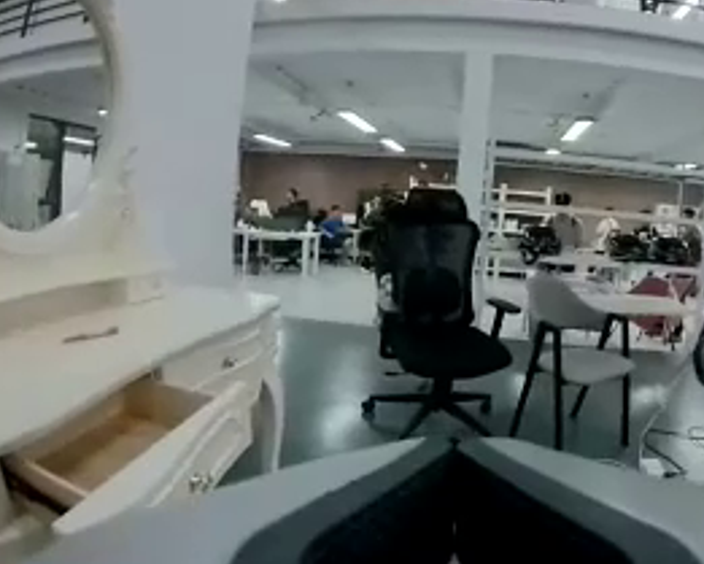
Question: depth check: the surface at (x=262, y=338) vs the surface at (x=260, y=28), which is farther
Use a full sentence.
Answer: Comparing how far the surface at (x=262, y=338) and the surface at (x=260, y=28) are from the camera, the farther is the surface at (x=260, y=28).

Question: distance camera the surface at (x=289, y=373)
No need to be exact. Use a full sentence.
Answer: The surface at (x=289, y=373) lies at roughly 2.7 meters from the camera.

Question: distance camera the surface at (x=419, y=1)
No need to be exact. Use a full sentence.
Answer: Measured from the camera, the surface at (x=419, y=1) is 3.0 meters away.

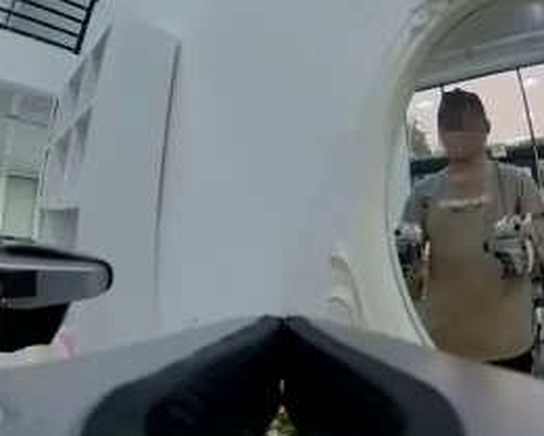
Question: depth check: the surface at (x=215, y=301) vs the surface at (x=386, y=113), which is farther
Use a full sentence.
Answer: Comparing how far the surface at (x=215, y=301) and the surface at (x=386, y=113) are from the camera, the farther is the surface at (x=215, y=301).

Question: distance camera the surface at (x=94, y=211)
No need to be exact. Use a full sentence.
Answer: The surface at (x=94, y=211) lies at roughly 0.9 meters from the camera.

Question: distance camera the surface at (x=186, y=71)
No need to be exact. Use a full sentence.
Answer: Measured from the camera, the surface at (x=186, y=71) is 1.0 meters away.

